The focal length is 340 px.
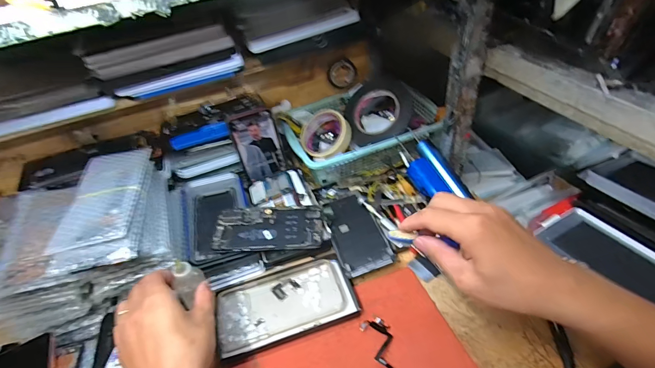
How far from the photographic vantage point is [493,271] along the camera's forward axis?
274 millimetres

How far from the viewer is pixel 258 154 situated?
578mm

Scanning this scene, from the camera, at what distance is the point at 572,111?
353mm

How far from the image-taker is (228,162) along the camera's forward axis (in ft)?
1.918

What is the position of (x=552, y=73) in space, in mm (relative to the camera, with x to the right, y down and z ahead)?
(237, -116, 358)

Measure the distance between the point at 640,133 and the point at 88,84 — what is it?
0.612 m

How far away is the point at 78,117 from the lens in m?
0.485

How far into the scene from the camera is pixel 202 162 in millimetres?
577

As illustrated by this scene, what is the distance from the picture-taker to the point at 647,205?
1.454 ft

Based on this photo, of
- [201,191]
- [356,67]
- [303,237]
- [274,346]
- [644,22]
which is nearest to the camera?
[644,22]

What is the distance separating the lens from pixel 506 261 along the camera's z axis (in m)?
0.271

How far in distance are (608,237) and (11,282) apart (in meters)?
0.738

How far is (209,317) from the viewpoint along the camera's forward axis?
1.188ft

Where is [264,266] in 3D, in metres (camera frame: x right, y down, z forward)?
(-0.089, 0.117, 0.483)

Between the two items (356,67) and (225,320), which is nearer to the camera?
(225,320)

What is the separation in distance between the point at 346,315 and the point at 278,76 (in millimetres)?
435

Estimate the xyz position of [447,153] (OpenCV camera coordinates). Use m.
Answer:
(0.186, -0.048, 0.526)

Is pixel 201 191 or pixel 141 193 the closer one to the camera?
pixel 141 193

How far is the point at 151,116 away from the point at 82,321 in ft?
1.035

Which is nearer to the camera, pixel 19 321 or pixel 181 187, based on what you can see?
pixel 19 321

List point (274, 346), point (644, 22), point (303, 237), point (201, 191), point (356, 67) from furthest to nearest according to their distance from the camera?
point (356, 67)
point (201, 191)
point (303, 237)
point (274, 346)
point (644, 22)

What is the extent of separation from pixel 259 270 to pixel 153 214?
158mm

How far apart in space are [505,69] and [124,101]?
512mm
